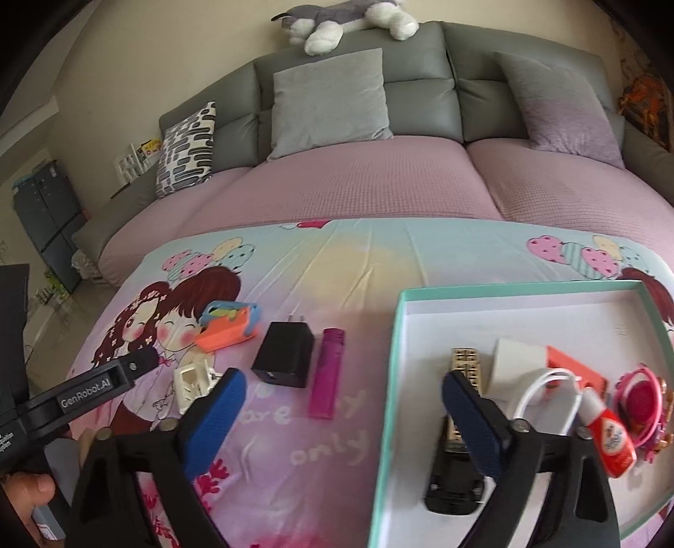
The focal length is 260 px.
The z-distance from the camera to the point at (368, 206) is 40.1cm.
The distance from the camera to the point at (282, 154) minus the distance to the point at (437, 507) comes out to 61.6cm.
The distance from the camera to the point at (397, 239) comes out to 30.3cm.
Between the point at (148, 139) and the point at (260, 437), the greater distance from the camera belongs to the point at (148, 139).
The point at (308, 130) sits 66.1cm from the camera.
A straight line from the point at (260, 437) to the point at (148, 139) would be 202.6cm long.
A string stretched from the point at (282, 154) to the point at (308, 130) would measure 11.6cm.
